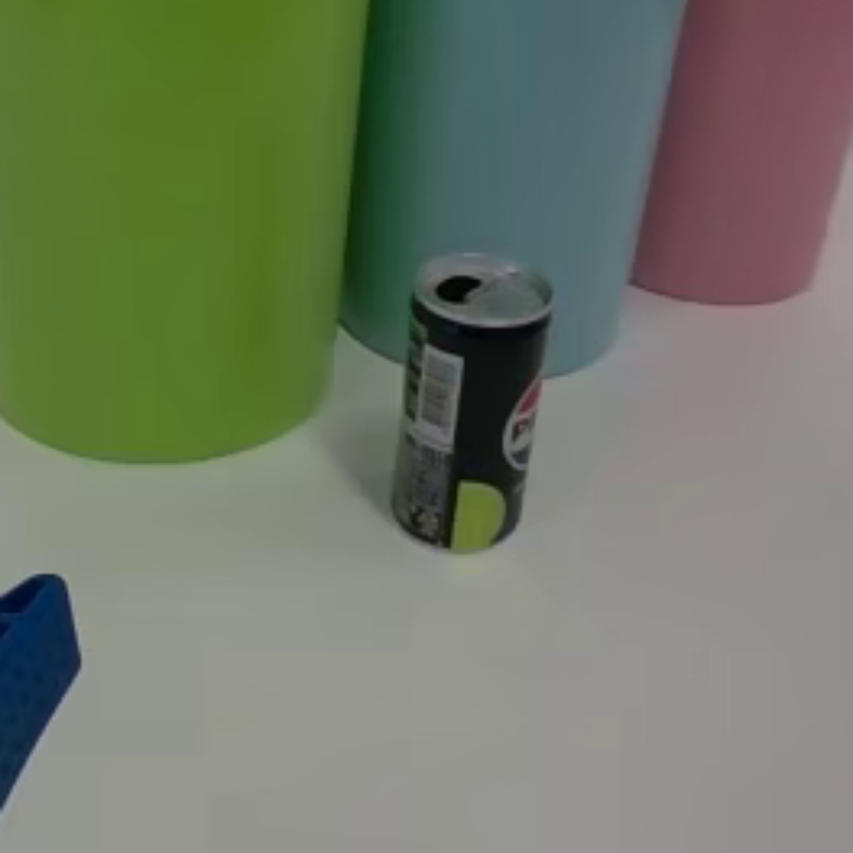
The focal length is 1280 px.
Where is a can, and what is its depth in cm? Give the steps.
Location: (478, 407)
Endpoints: (448, 548), (487, 262)
Size in pixels = sqrt((487 - 448)**2 + (548 - 262)**2) = 289 px
Actual size ~ 11.0 cm
Distance = focal length * actual size / size in pixels = 1280 * 11.0 / 289 = 48.7 cm
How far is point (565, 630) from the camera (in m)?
0.453
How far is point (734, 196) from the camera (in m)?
0.682
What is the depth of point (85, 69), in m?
0.438
